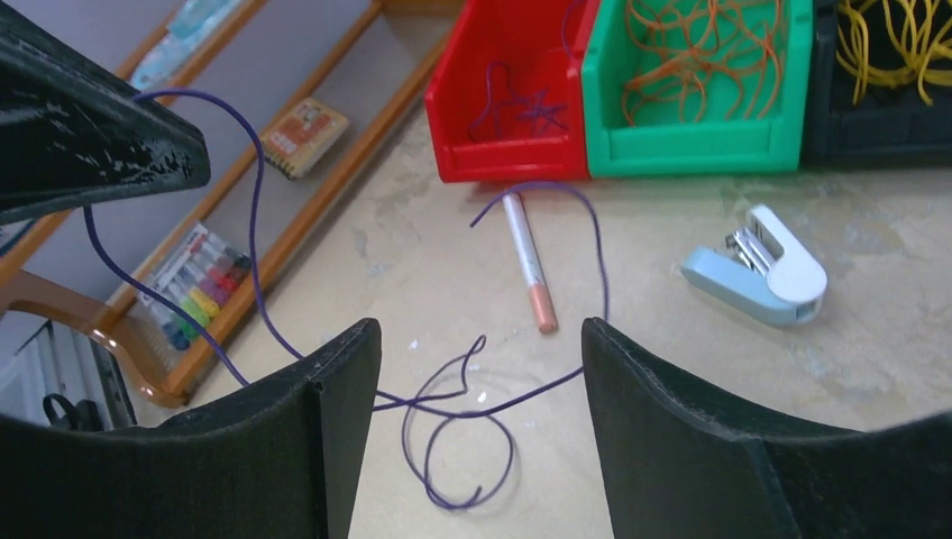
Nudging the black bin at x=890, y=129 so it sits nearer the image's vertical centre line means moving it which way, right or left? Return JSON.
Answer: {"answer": "left"}
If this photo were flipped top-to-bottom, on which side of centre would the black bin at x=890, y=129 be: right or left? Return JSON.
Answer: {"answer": "right"}
